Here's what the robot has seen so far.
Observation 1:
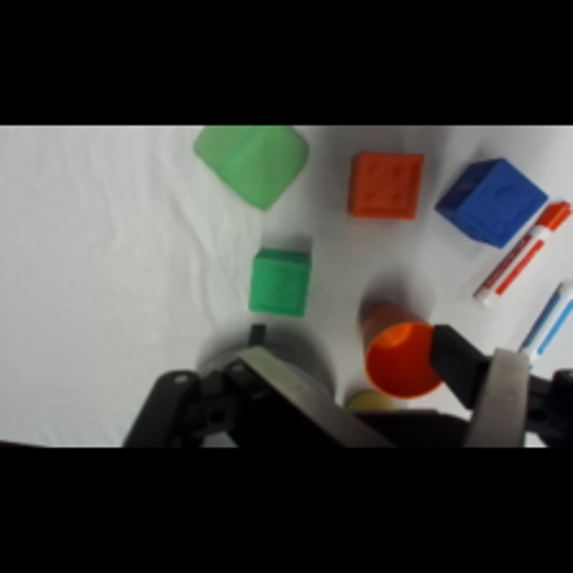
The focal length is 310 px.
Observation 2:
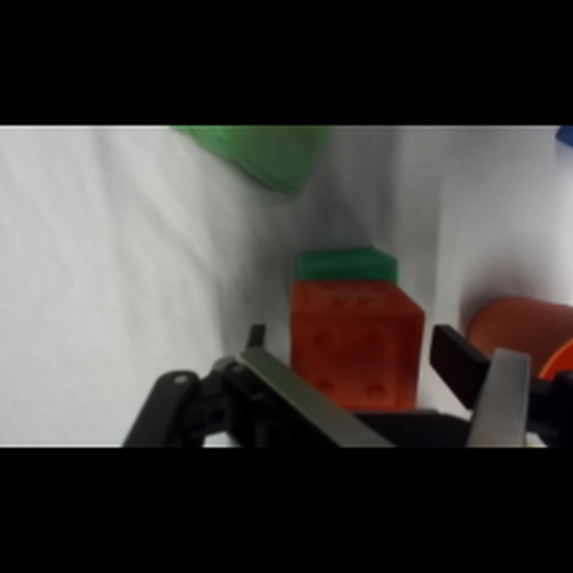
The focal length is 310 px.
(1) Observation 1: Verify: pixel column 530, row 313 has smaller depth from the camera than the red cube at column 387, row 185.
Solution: No
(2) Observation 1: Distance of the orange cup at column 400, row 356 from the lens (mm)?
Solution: 359
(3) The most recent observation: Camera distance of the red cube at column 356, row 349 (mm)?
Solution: 126
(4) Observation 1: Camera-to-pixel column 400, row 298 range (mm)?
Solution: 354
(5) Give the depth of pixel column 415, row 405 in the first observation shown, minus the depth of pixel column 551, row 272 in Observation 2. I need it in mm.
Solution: 165
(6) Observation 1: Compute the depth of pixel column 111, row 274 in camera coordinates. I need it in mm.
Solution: 365
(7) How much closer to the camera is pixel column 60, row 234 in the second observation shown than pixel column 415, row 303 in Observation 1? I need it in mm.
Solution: 135
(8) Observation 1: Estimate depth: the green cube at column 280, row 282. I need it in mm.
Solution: 303
